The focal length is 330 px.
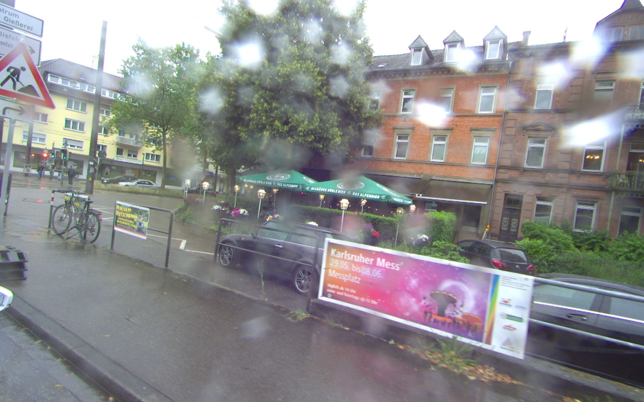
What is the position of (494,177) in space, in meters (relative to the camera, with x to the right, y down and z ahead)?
(11.65, -2.16, 22.52)

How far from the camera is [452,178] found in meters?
23.8

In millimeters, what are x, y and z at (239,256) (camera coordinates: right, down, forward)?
(-2036, 1088, 8022)

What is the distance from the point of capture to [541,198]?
21.3 meters

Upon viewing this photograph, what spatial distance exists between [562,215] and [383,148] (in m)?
12.7

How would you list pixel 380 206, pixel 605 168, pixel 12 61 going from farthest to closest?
pixel 380 206
pixel 605 168
pixel 12 61

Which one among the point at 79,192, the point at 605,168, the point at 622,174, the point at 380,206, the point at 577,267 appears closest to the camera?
the point at 79,192

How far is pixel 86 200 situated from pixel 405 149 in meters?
27.7

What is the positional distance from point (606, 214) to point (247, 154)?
72.7 ft

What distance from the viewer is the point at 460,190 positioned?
22.4 m

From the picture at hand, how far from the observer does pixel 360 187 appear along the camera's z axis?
14.3 meters

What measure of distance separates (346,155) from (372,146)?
34.5 feet

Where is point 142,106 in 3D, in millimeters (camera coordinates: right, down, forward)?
(-17886, -9857, 32690)

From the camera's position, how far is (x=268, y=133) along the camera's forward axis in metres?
18.2

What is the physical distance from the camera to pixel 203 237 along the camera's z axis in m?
13.5

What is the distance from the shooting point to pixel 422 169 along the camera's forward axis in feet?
81.7

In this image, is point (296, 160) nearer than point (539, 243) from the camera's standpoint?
No

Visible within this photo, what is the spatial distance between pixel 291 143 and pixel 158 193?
23.8 meters

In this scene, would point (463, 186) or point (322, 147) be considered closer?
point (322, 147)

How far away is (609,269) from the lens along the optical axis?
15999 mm

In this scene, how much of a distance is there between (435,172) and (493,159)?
3.92m

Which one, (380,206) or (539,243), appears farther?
(380,206)

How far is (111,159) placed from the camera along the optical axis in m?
51.8
